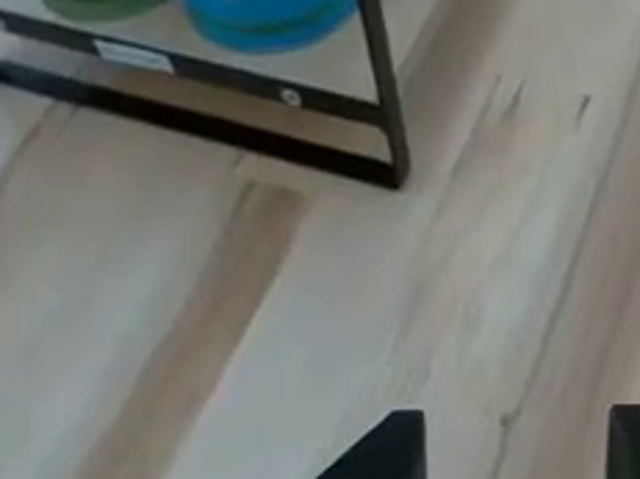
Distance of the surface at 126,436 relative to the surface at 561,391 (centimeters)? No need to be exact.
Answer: Around 15 cm, point to point.
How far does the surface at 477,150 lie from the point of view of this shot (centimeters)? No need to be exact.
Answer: Estimated at 34 cm.
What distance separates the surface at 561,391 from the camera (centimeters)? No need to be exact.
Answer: The surface at 561,391 sits about 28 cm away.
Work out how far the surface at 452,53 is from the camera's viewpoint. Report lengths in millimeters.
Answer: It's 375 mm away.
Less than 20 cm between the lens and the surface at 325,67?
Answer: No
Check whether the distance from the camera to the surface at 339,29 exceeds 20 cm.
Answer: Yes
